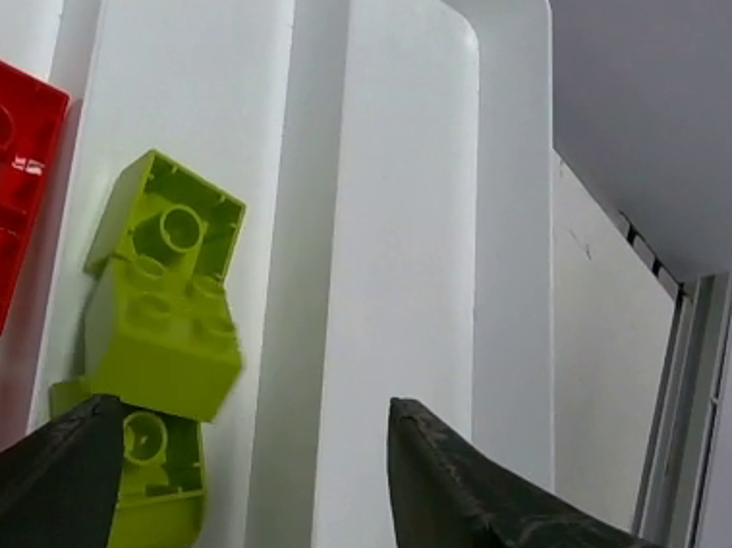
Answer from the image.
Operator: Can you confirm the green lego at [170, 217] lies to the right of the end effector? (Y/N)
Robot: N
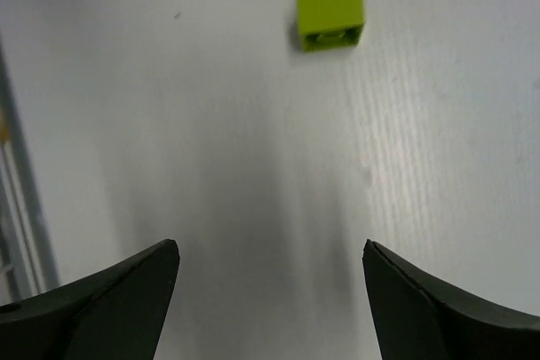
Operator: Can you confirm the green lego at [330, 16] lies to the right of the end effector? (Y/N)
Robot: Y
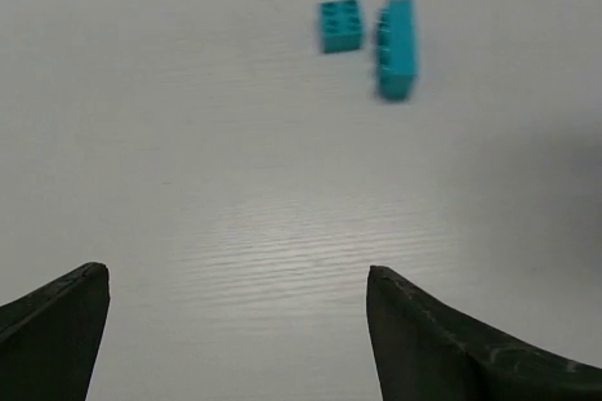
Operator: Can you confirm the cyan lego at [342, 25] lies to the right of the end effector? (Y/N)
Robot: Y
